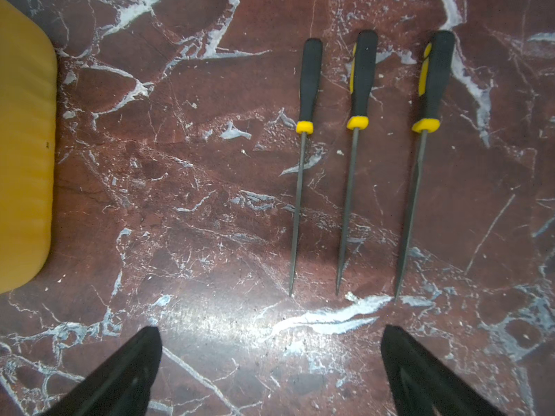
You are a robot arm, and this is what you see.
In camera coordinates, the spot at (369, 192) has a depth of 17.6 centimetres.
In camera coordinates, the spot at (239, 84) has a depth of 18.9 centimetres.
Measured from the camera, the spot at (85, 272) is 20.2 centimetres away.
